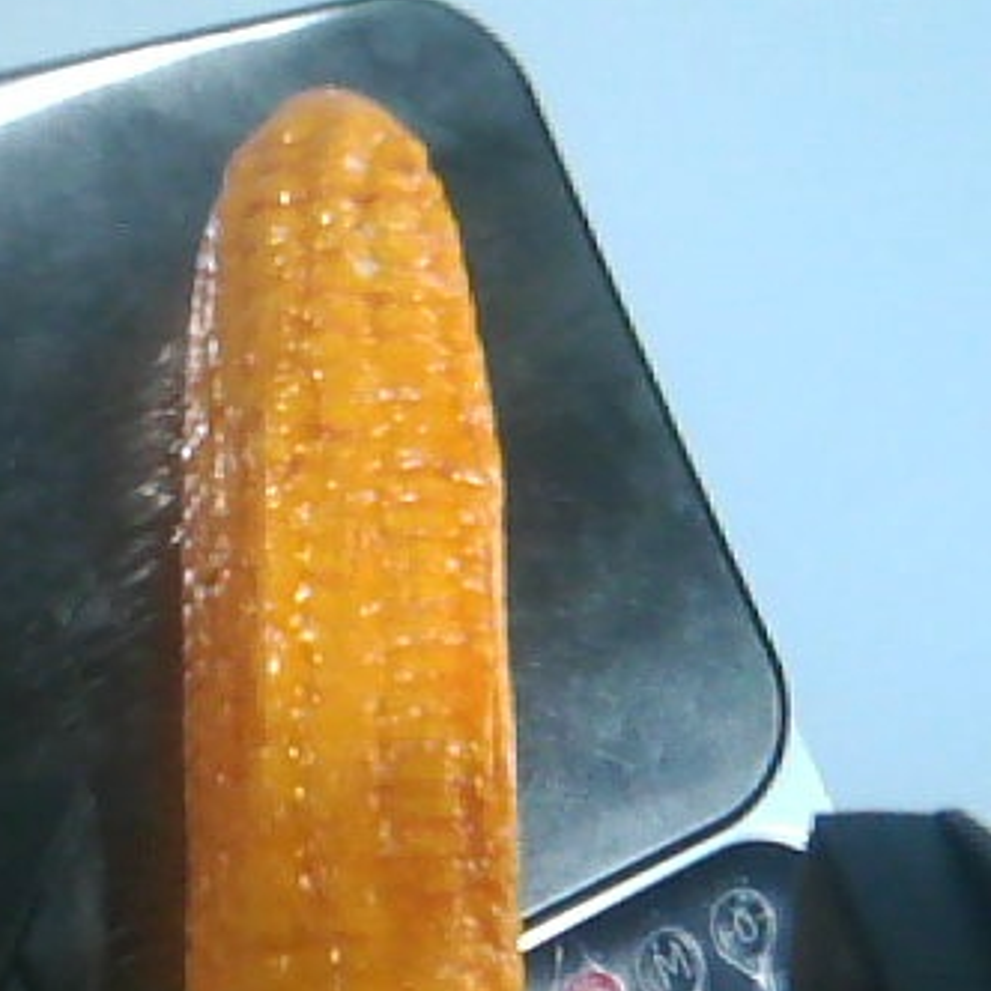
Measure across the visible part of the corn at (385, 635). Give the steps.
Actual size ≈ 3.9 cm
Edge pixels: (186, 637), (505, 634)
Size in the image = √((505 − 186)² + (637 − 634)²) = 319 px
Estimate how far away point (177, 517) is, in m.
0.204
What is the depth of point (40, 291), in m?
0.205
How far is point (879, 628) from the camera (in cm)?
28.6
